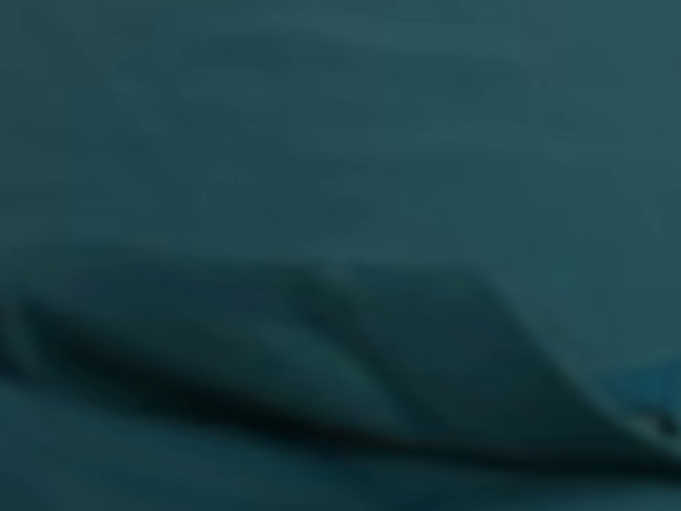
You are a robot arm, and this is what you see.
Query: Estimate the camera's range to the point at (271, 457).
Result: About 325 millimeters.
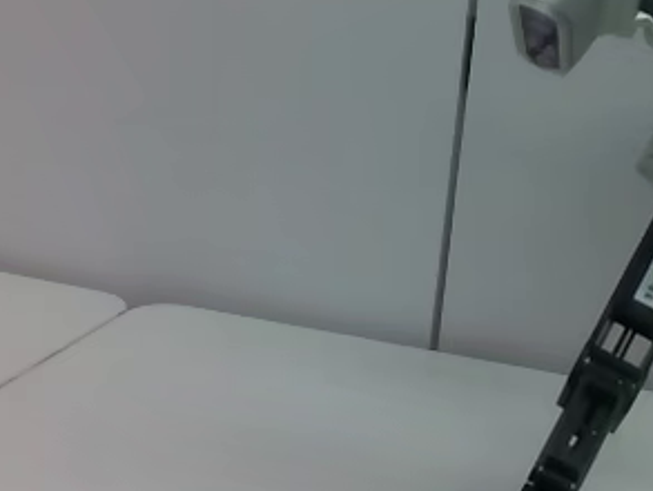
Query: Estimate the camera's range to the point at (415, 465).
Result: About 668 millimeters.
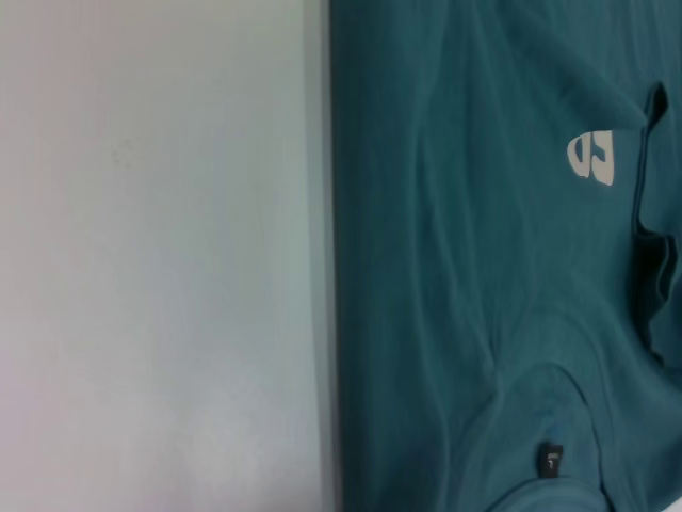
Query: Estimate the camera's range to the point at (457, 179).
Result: About 234 millimeters.
